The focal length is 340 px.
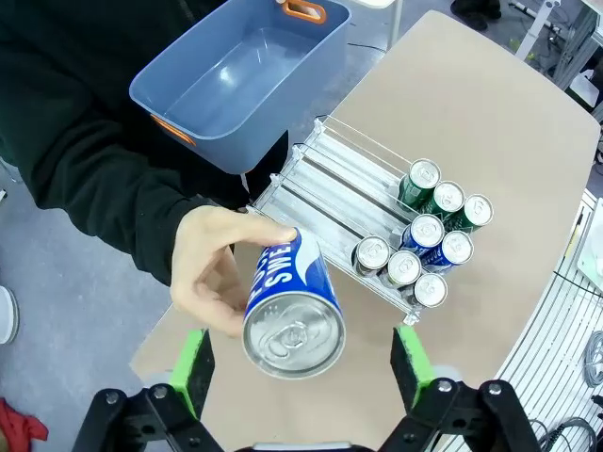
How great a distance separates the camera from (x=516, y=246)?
0.602m

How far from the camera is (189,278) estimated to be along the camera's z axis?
23.9 centimetres

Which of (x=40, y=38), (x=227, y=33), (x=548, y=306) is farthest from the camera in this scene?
(x=548, y=306)

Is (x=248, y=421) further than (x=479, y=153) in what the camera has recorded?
No

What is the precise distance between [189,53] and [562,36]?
281.0cm

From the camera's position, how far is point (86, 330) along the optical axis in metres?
1.526

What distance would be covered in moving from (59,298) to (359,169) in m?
1.865

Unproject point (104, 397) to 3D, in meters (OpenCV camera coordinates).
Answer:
(-0.062, 0.053, 0.083)

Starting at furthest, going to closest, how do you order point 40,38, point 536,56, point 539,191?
point 536,56 → point 539,191 → point 40,38

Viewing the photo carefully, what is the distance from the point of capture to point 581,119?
2.157ft

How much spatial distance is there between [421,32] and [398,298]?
685 mm

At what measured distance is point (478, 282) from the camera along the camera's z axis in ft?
1.948

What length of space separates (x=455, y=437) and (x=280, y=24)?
36.37 inches

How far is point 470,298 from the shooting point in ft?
1.928

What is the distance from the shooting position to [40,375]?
4.809 feet

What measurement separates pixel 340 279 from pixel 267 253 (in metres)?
0.411

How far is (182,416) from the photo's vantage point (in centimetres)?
8.4

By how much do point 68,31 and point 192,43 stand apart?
188mm

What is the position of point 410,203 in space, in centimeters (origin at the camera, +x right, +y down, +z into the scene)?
(19.3, -4.3, 58.9)

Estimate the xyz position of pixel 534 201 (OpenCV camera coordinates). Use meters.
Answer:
(0.507, -0.059, 0.620)

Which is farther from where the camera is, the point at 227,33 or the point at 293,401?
the point at 293,401

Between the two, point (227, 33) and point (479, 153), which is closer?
point (227, 33)

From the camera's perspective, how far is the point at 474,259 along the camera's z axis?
605 millimetres
